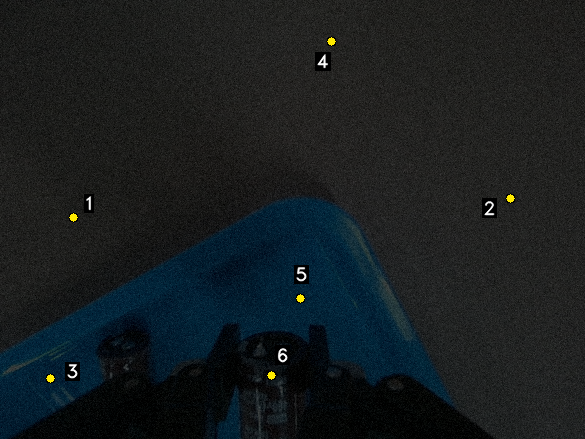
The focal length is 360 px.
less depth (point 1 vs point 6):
point 6
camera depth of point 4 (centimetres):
18.4
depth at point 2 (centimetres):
20.9
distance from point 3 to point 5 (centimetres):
17.4
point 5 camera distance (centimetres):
22.0
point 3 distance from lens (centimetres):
23.2
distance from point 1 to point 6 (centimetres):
15.7
